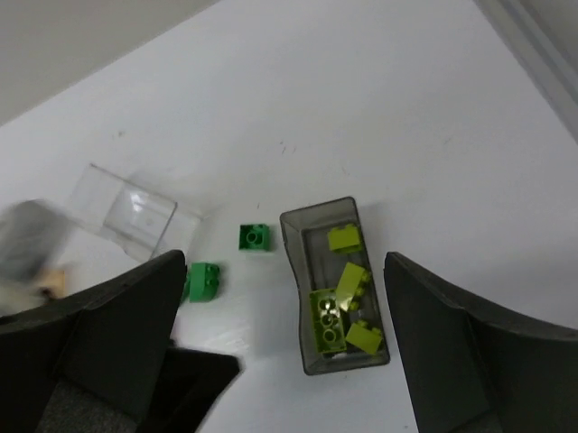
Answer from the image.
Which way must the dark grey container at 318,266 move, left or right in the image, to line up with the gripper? Left.
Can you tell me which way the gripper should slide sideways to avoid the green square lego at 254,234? Right.
